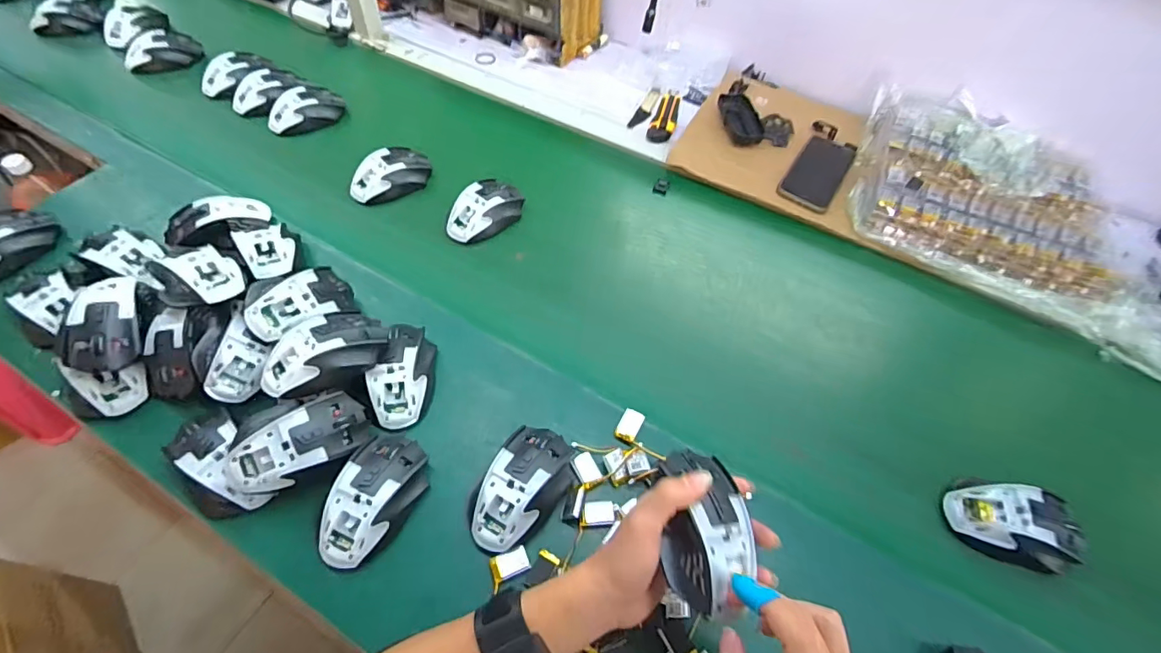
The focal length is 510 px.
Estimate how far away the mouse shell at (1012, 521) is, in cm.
48.1
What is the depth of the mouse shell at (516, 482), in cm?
47.1
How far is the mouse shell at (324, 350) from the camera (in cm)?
50.1
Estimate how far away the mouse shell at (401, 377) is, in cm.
53.3
